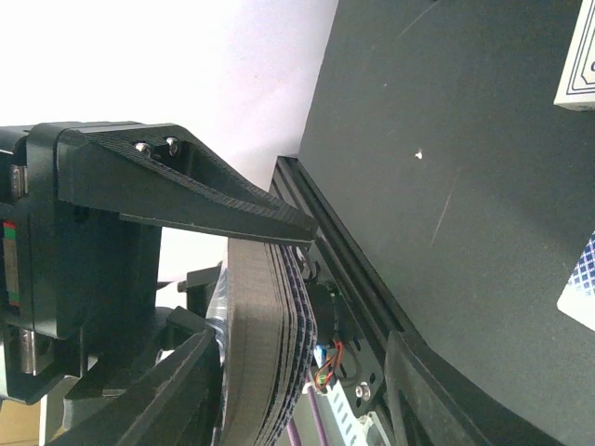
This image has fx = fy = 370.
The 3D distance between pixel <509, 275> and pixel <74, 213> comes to 21.7 cm.
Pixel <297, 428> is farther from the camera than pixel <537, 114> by 26.9 cm.
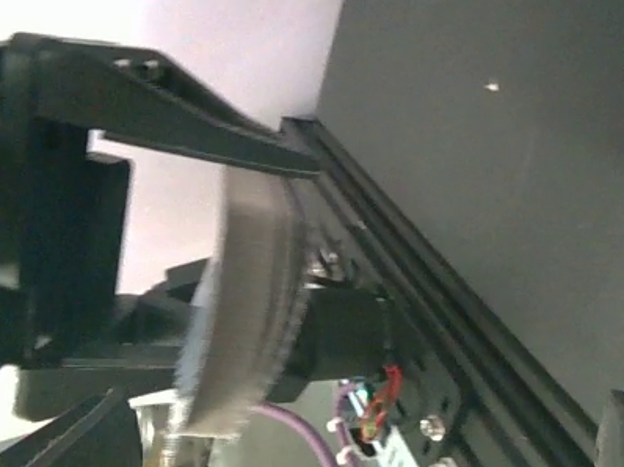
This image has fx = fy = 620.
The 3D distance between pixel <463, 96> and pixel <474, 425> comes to 19.7 cm.
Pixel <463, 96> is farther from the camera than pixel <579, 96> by 8.7 cm.
